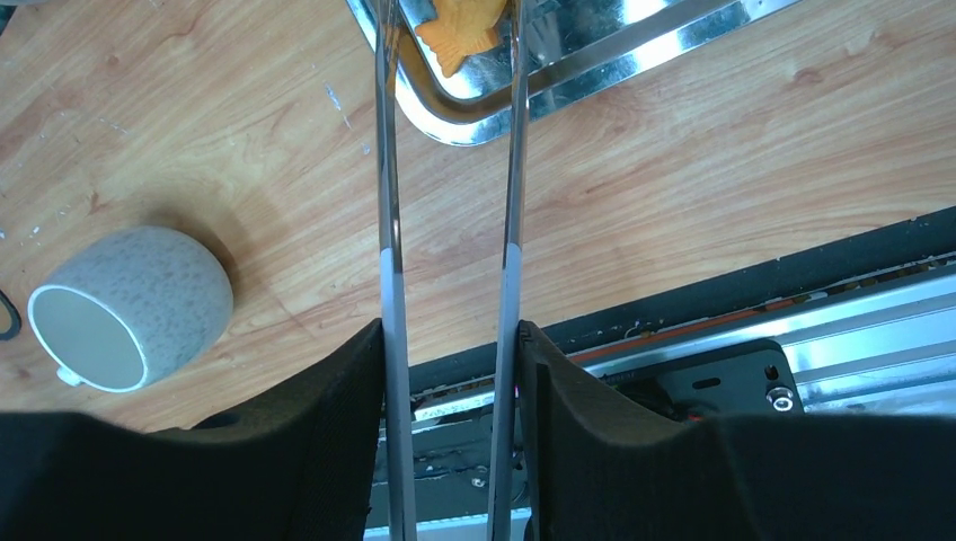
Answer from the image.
The orange fish-shaped pastry at (459, 34) closer than 200 millimetres to the fingertips?
Yes

